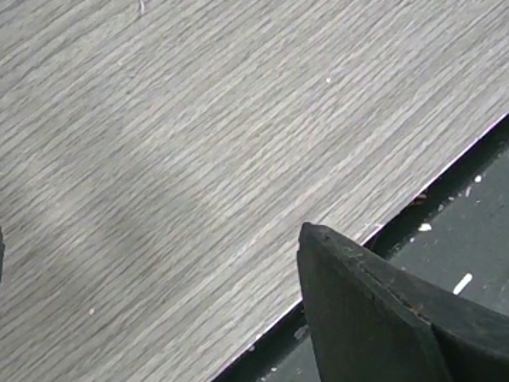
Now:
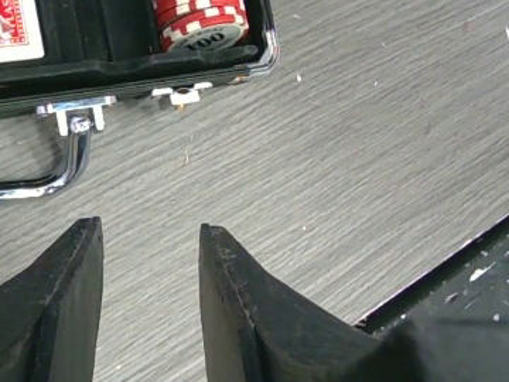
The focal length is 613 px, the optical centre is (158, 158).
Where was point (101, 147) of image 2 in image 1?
[9, 10]
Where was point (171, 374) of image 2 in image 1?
[167, 307]
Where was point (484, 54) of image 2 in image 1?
out of view
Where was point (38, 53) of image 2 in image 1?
out of view
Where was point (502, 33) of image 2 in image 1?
out of view
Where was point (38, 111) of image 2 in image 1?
out of view
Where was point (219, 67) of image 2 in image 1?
out of view
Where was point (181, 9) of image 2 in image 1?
out of view
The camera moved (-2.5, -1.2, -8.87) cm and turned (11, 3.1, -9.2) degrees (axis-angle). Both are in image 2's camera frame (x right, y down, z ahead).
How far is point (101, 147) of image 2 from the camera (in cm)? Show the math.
In image 1: (9, 10)
Lens distortion: small
Corrected for the turn = (9, 10) rotated by (-11, -3.1, 9.2) degrees = (-5, 105)
Parallax in x = -5 - 101 = -106 px
Pixels from centre = -5 - 158 = -163 px
Depth = (focal length * move right - pixels from centre * move ahead) / parallax = (613 * (-2.5) - (-163) * (-8.87)) / (-106) = (-1532.5 - 1445.81) / (-106) = -2978.31 / (-106) = 28.1 cm
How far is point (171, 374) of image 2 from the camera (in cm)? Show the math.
In image 1: (167, 307)
Lens distortion: small
Corrected for the turn = (167, 307) rotated by (-11, -3.1, 9.2) degrees = (98, 436)
Parallax in x = 98 - 171 = -73 px
Pixels from centre = 98 - 158 = -60 px
Depth = (focal length * move right - pixels from centre * move ahead) / parallax = (613 * (-2.5) - (-60) * (-8.87)) / (-73) = (-1532.5 - 532.2) / (-73) = -2064.7 / (-73) = 28.3 cm
